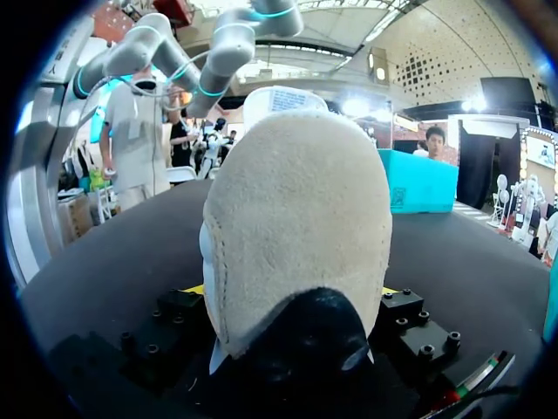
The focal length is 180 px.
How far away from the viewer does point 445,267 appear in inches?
6.47

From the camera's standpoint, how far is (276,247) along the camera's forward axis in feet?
0.171

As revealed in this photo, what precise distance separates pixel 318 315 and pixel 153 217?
393 millimetres

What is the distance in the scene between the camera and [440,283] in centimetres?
13.9

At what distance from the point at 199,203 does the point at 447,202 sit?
0.686m

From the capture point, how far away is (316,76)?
16.828 feet

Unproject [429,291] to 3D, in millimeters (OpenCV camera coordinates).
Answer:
(138, 76, 133)

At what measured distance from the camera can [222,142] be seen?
8.990 feet

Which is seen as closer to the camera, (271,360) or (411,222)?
(271,360)

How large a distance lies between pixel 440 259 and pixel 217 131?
3419 millimetres

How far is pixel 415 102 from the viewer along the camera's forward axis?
179.26 inches

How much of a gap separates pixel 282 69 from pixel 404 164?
7.127m

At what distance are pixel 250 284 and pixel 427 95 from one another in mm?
7882

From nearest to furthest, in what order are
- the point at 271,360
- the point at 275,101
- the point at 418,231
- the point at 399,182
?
the point at 271,360
the point at 275,101
the point at 418,231
the point at 399,182

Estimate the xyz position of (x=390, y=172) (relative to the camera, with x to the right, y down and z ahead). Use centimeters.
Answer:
(20.9, -8.9, 34.0)

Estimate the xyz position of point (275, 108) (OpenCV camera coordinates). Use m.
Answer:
(-0.015, -0.096, 0.146)

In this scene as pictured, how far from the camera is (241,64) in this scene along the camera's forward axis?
29.8cm

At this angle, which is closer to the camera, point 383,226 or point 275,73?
point 383,226

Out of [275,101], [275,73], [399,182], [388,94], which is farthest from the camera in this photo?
[275,73]

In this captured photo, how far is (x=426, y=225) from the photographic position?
0.993ft

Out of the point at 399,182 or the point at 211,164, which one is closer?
the point at 399,182

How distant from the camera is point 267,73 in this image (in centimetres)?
530.3

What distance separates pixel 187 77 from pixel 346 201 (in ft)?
2.212
